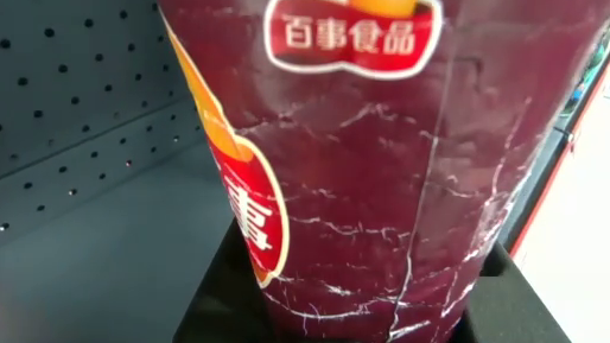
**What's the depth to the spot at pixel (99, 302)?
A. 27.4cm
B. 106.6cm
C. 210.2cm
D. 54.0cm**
A

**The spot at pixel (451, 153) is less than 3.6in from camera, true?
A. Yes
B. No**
A

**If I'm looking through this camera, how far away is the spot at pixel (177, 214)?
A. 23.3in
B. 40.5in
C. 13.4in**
C

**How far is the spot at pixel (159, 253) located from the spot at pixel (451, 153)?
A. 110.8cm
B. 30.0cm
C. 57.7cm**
B

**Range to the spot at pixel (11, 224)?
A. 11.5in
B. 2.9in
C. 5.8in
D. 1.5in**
A

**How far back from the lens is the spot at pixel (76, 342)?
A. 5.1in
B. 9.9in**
B

